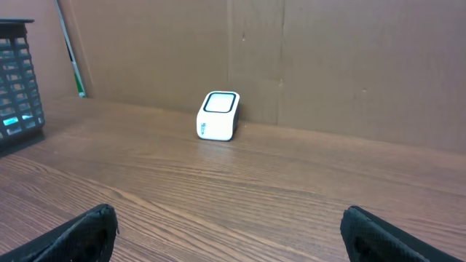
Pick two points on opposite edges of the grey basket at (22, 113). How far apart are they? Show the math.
Real size ≈ 25.5 cm
Edge pixels: (22, 19), (22, 135)
Size in pixels = 135 − 19 = 116 px
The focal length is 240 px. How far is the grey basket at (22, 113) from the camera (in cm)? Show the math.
Distance from the camera = focal length × real size ÷ size in pixels = 240 × 25.5 ÷ 116 = 52.8 cm
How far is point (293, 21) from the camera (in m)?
0.541
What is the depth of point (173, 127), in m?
0.656
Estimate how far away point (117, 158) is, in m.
0.512
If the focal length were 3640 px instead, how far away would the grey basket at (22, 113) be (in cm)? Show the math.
Distance from the camera = focal length × real size ÷ size in pixels = 3640 × 25.5 ÷ 116 = 800.2 cm
